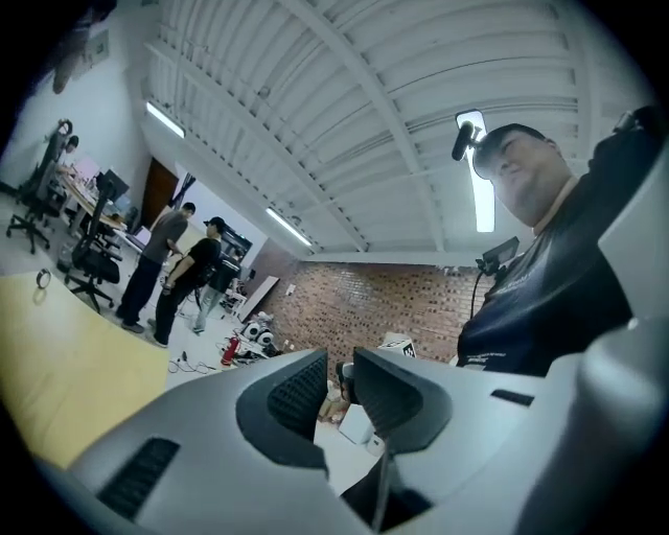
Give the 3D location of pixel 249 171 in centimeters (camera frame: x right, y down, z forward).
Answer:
(-175.4, -195.7, 260.9)

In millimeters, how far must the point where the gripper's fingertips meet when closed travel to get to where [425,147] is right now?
1958

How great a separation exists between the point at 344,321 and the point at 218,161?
4107mm

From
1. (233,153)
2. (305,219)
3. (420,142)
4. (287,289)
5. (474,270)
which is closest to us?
(420,142)

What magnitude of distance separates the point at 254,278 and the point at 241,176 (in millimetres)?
4902

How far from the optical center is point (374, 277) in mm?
2772

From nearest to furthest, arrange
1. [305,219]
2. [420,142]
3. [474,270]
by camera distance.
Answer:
[420,142]
[474,270]
[305,219]

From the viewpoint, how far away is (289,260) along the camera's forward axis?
5.36 metres

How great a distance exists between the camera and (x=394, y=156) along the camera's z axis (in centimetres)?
149.1

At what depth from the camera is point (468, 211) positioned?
1.61 metres

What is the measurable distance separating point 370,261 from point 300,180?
1.91 meters

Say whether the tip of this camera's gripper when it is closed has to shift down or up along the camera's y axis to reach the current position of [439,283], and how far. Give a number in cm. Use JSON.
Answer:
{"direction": "down", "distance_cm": 14.4}

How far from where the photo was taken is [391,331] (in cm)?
206.9

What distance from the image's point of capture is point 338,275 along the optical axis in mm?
3395

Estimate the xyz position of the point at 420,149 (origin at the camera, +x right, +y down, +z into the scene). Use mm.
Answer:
(870, -1252, 1296)

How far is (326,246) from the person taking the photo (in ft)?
13.87

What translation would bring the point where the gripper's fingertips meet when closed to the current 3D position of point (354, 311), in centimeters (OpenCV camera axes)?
(29.3, 67.2, 252.4)

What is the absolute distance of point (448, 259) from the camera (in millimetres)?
2061

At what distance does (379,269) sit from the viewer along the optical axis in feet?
9.14

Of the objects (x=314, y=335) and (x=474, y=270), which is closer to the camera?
(x=474, y=270)

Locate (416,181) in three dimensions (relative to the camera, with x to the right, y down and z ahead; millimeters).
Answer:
(859, -961, 1473)

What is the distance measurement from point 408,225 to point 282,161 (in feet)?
6.98

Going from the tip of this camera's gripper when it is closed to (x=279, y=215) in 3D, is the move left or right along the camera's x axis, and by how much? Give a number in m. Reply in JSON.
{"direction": "left", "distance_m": 1.149}

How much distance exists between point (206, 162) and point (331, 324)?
4424 mm

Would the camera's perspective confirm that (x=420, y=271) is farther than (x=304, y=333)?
No

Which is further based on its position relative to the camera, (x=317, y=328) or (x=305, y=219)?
(x=305, y=219)

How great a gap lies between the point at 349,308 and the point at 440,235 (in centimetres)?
187.5
